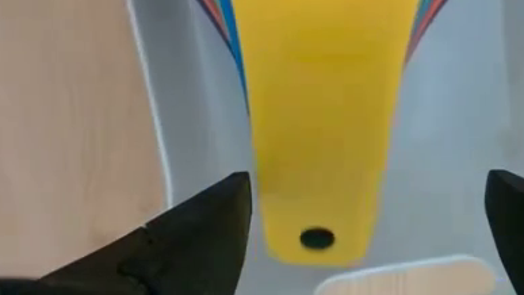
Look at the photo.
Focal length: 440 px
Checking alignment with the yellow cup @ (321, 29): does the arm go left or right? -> left
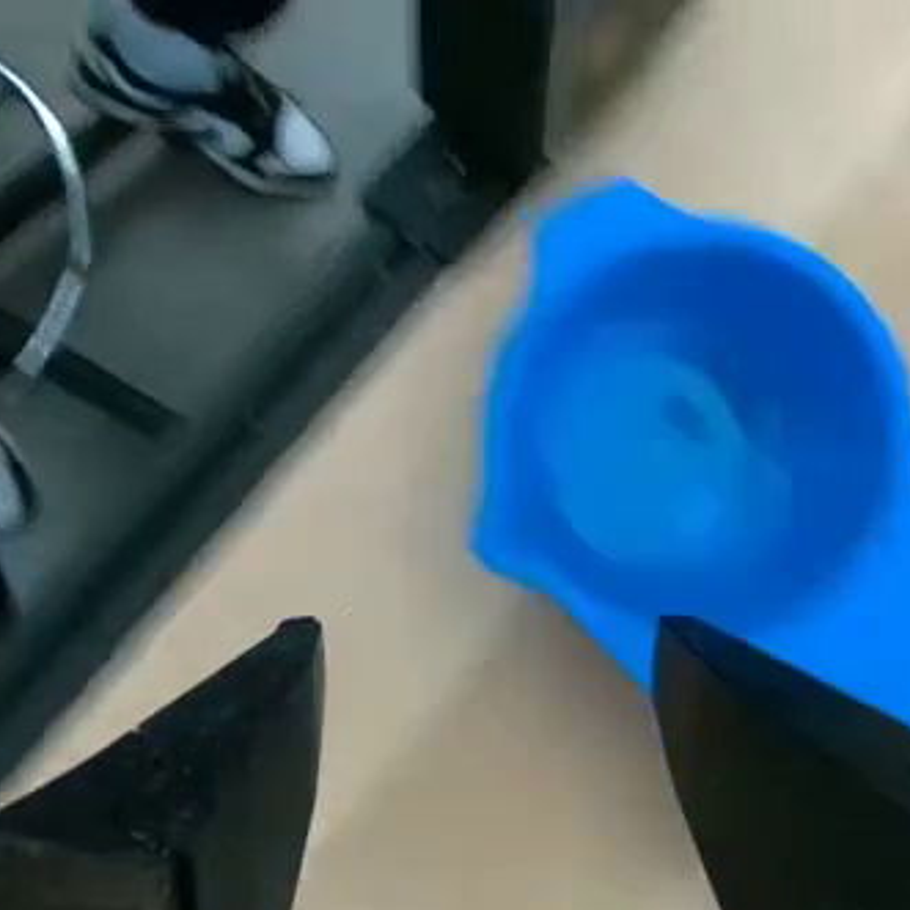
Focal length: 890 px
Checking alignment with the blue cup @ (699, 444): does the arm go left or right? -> right
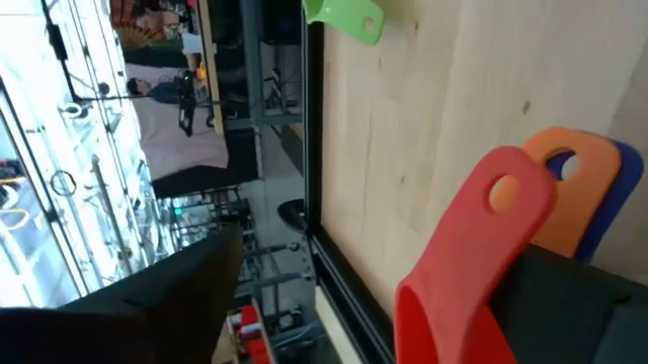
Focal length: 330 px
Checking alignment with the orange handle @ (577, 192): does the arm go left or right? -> right
